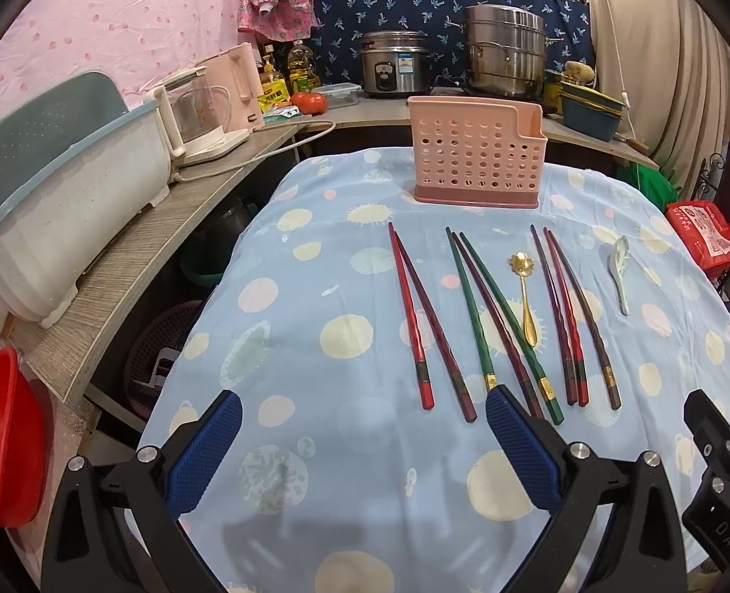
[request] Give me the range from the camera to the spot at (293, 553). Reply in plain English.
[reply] The spot at (293, 553) lies at roughly 135 mm from the camera.
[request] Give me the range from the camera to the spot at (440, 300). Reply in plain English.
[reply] The spot at (440, 300) lies at roughly 276 mm from the camera.
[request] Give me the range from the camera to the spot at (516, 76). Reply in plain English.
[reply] The spot at (516, 76) lies at roughly 639 mm from the camera.
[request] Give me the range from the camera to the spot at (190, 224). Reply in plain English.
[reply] The spot at (190, 224) lies at roughly 343 mm from the camera.
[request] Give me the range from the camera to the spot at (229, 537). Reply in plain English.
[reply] The spot at (229, 537) lies at roughly 140 mm from the camera.
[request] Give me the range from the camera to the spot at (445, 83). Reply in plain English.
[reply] The spot at (445, 83) lies at roughly 1018 mm from the camera.
